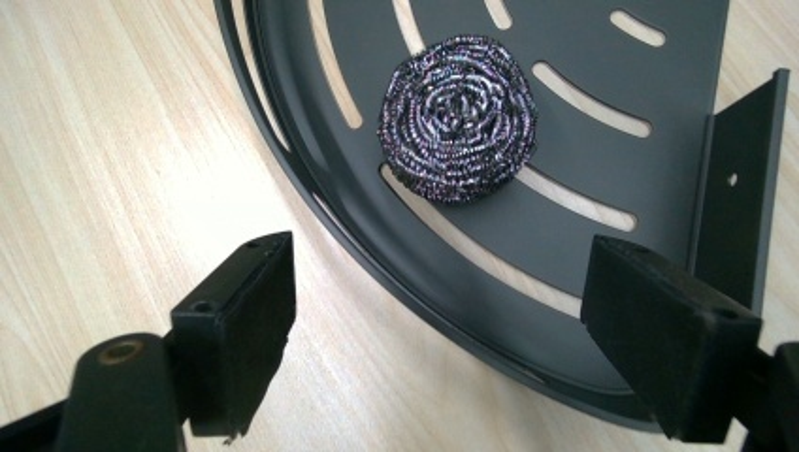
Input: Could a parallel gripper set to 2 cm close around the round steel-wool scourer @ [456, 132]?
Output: no
